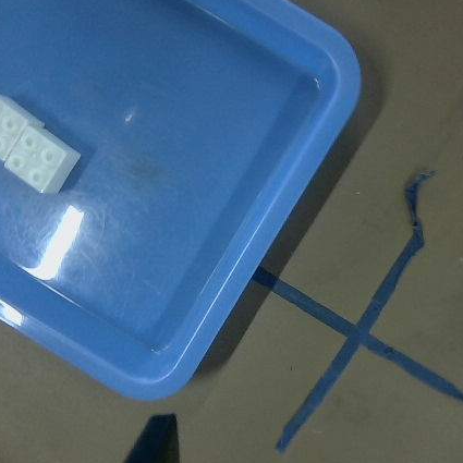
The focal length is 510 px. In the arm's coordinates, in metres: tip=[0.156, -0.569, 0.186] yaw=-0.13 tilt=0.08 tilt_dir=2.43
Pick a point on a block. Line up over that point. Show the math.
Block: at (0, 122)
Spot straight below the gripper: (329, 307)
Offset right in the picture ≈ -0.211 m
Offset up in the picture ≈ 0.129 m
Picture right, in the arm's axes = (cos(yaw), sin(yaw)) = (cos(-0.13), sin(-0.13)) = (0.992, -0.130)
Picture up, in the arm's axes = (-sin(yaw), cos(yaw)) = (0.130, 0.992)
Move = offset right · picture right + offset up · picture up = -0.211 · (0.992, -0.130) + 0.129 · (0.130, 0.992) = (-0.193, 0.155) m
Goal = tip + move = (0.156, -0.569) + (-0.193, 0.155) = (-0.037, -0.414) m
Distance to move = √((-0.193)² + 0.155²) = 0.248 m
Already lined up (within 0.02 m)? 0.248 ≥ 0.02, so no
